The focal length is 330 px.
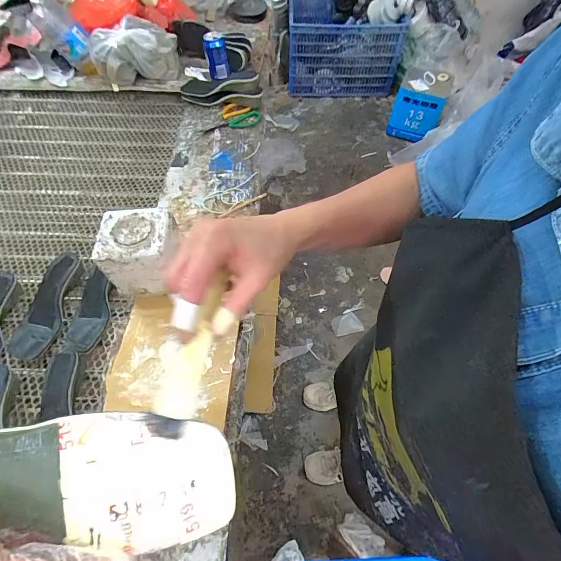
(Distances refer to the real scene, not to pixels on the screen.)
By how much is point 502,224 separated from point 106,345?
0.66 m

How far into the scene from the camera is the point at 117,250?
51.3cm

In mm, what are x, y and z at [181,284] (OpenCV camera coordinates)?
(-71, 3, 235)

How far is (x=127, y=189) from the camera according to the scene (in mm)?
846

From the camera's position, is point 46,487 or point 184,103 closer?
point 46,487

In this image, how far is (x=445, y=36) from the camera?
1810mm

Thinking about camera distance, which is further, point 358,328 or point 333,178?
point 333,178

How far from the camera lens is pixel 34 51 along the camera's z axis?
100.2 cm

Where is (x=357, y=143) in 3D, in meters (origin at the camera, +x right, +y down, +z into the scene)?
(0.467, -0.838, 2.013)

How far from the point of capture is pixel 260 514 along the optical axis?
108.8 cm

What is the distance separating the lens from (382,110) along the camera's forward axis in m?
2.09

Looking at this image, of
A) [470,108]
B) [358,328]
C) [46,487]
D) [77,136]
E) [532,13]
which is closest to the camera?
[46,487]

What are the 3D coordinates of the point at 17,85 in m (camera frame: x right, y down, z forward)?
(-0.831, -0.615, 1.044)

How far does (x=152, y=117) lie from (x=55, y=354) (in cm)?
74.4

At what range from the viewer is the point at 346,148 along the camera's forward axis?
6.578 feet

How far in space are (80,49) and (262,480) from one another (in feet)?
4.79

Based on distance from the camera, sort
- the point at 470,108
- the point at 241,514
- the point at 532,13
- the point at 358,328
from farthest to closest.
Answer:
the point at 532,13
the point at 470,108
the point at 358,328
the point at 241,514

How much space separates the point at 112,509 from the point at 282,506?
3.645ft

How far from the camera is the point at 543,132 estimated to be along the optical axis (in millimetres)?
190

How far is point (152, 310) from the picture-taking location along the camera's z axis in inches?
23.08

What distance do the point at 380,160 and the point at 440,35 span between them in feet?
2.31

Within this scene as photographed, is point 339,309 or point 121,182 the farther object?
point 339,309

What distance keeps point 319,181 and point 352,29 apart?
2.890ft
